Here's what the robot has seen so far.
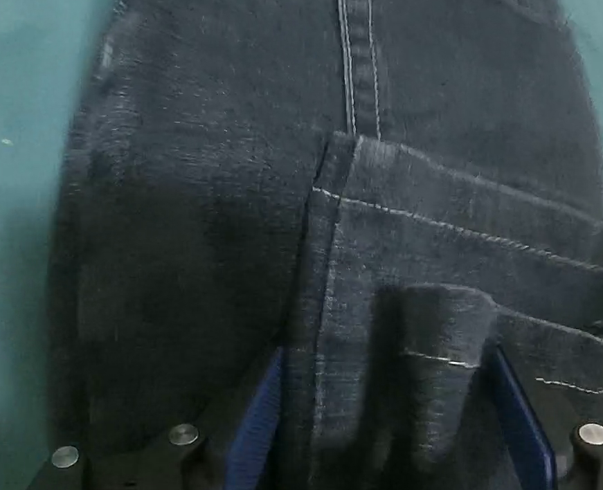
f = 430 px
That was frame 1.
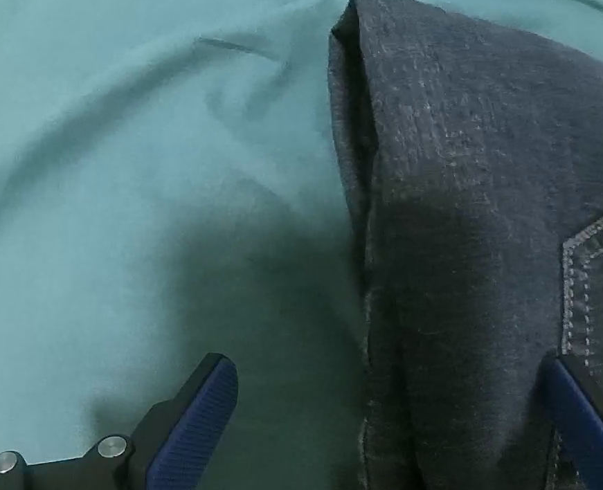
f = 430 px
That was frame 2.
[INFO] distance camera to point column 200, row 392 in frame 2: 9.8 cm
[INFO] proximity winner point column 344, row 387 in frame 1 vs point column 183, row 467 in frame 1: Point column 183, row 467 in frame 1
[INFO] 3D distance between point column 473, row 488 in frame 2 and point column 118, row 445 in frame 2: 9.0 cm
